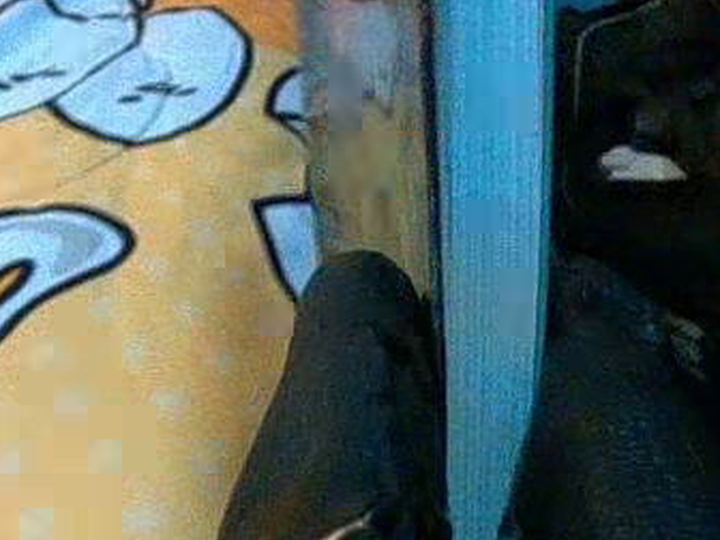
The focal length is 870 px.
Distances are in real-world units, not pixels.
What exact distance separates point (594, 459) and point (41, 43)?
0.533 metres

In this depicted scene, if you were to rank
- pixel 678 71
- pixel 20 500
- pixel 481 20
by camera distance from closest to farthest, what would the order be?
pixel 481 20
pixel 20 500
pixel 678 71

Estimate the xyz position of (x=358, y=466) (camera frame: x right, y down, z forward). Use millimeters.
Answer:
(0, 14, 62)

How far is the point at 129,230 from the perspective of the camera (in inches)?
14.29

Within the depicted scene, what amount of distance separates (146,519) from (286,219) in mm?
157

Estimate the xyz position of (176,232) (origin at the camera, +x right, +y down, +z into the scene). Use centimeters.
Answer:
(-7.6, -1.6, 36.4)

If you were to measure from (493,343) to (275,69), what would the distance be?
1.407 feet

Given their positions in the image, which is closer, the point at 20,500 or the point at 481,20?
the point at 481,20

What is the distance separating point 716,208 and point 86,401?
719 millimetres

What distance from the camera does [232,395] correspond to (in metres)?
0.310

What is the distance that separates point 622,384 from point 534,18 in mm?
29

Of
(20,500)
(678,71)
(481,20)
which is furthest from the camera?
(678,71)

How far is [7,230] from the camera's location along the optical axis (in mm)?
369

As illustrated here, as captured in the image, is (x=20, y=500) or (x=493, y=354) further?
(x=20, y=500)

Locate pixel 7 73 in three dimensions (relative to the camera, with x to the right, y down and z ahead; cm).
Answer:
(-20.1, -11.2, 49.9)

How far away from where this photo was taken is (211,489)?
11.13 inches

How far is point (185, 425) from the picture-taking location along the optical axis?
297 millimetres

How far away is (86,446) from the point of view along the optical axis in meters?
0.287

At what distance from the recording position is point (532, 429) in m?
0.070

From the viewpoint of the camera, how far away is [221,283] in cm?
34.7

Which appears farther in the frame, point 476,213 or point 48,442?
point 48,442

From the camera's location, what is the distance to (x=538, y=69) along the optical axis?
0.220 feet
